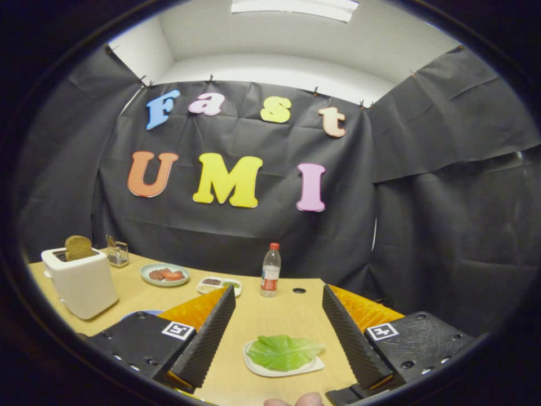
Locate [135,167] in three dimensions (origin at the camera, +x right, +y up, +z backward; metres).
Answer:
(-0.827, 0.246, -0.848)

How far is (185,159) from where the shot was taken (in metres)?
0.923

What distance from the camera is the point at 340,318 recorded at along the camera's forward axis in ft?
0.279

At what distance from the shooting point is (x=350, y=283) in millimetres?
907

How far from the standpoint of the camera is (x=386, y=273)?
28.73 inches

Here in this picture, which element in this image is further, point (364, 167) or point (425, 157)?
point (364, 167)

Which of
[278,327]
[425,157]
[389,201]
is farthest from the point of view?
[389,201]

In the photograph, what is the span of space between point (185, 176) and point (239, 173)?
306 mm

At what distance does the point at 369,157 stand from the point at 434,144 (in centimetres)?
50.2

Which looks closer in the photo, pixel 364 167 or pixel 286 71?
pixel 364 167

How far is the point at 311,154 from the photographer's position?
1010mm

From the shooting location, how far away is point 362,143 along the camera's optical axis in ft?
3.320

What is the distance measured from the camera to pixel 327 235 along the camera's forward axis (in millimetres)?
969

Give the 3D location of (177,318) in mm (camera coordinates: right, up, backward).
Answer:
(-57, -76, -73)

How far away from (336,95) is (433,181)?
1053 millimetres

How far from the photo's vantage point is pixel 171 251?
2.763 feet

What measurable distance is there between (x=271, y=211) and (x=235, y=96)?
2.959 feet
